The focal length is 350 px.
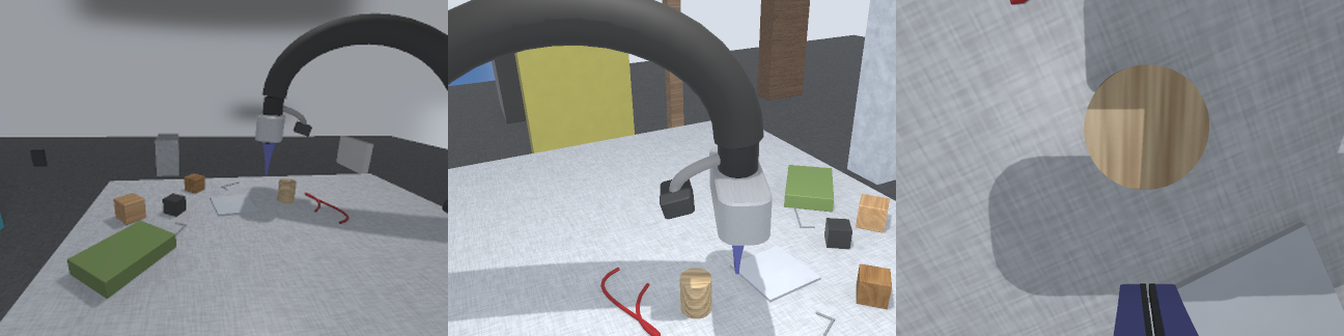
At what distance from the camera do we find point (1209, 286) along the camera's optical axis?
193mm

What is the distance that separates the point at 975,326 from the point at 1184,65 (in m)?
0.18

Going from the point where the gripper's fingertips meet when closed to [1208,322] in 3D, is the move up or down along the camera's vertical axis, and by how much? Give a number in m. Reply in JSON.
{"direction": "down", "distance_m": 0.045}

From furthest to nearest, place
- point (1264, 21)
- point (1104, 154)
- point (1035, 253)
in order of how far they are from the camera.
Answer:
point (1035, 253), point (1264, 21), point (1104, 154)

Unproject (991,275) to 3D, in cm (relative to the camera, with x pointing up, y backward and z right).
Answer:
(-5.9, -19.1, -7.0)

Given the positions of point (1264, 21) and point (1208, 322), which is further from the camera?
point (1208, 322)

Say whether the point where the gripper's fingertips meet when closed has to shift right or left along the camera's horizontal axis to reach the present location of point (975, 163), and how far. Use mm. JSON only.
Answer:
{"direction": "left", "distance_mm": 82}

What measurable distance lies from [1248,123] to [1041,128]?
0.339 feet

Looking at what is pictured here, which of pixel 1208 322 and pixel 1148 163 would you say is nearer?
pixel 1148 163

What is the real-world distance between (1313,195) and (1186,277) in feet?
0.27

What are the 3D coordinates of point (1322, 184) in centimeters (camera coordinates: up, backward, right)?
(-0.9, -18.6, 10.8)

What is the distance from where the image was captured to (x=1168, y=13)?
0.16m

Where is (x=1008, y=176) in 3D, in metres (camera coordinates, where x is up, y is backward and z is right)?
(-0.004, -0.178, -0.057)

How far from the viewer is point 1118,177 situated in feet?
0.41

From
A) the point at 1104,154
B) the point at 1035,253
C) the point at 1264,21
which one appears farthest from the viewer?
the point at 1035,253

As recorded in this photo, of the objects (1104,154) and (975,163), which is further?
(975,163)

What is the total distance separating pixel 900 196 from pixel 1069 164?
0.09 metres

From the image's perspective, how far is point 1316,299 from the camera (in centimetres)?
19.8

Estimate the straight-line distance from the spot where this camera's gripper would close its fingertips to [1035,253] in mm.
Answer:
85

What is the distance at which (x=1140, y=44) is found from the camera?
0.539ft

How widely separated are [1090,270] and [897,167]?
112 mm

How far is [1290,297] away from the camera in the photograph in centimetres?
19.7

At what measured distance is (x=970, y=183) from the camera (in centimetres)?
17.8

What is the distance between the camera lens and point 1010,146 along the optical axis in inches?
6.84

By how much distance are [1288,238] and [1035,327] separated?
0.15 m

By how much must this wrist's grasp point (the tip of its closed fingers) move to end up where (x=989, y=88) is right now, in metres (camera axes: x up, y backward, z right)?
(0.081, -0.041, -0.072)

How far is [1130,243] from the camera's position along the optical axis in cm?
19.0
